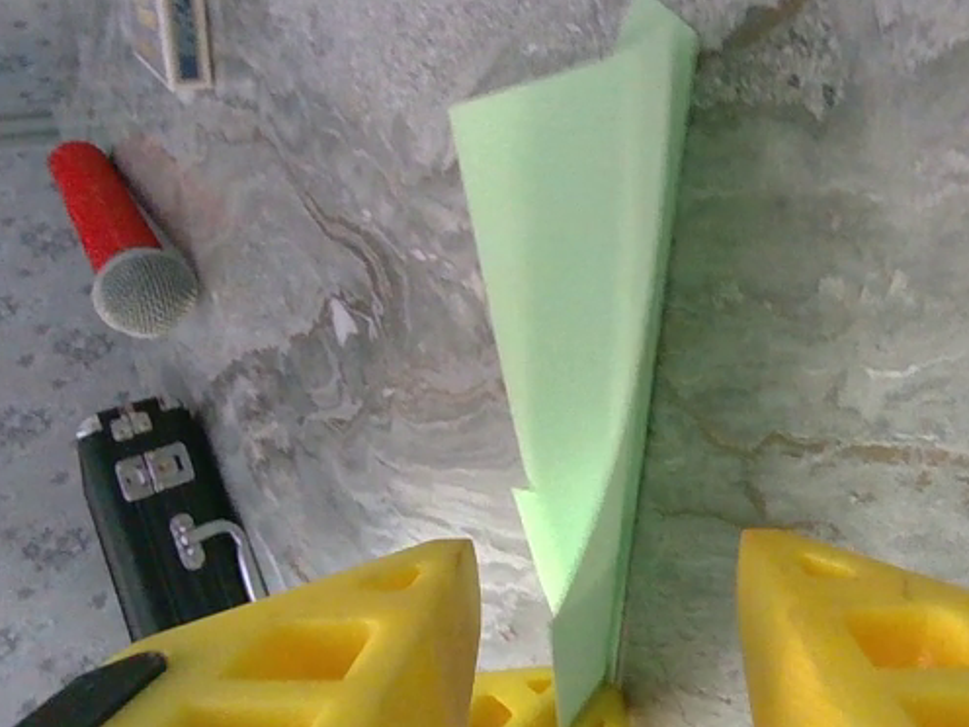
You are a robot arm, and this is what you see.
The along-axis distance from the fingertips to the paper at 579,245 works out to 0.086 metres.
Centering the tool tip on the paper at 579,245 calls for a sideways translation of 0.005 metres to the left.
